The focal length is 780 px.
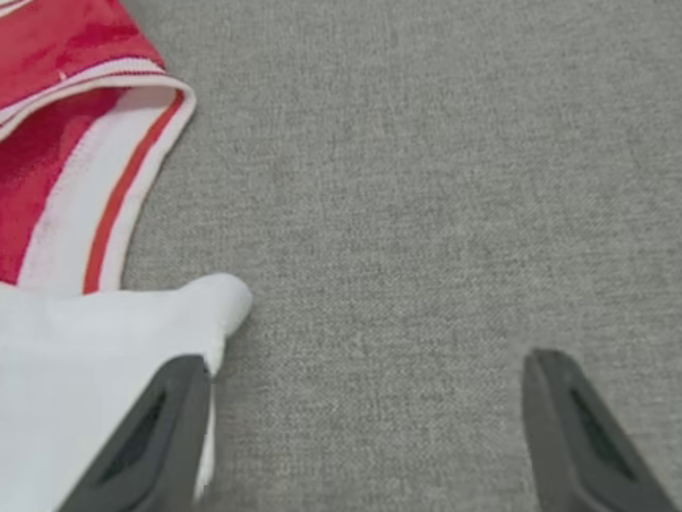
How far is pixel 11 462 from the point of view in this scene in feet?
0.42

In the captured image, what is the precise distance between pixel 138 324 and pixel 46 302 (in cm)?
2.0

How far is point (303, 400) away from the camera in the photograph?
5.66 inches

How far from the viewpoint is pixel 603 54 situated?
0.21 meters

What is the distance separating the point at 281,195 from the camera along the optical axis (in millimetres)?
182

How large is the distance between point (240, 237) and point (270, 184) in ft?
0.06

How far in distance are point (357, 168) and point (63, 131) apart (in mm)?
78

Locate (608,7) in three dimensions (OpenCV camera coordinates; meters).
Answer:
(0.075, -0.070, 0.222)

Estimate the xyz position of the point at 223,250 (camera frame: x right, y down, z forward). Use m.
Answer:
(-0.026, -0.001, 0.173)

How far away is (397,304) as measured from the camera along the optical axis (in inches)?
6.16

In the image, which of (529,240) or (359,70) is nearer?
(529,240)

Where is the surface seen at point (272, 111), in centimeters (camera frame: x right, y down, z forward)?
(-1.8, -3.8, 20.6)

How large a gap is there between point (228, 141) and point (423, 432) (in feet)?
0.32

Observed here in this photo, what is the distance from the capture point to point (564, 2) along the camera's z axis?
227 mm

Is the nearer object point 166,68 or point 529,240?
point 529,240

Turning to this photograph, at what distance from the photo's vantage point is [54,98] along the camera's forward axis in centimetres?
20.3

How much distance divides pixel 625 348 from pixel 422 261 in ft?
0.14

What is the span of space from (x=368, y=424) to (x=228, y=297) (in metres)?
0.04

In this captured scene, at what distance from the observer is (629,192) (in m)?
0.17

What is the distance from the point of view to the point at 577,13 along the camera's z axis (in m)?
0.22
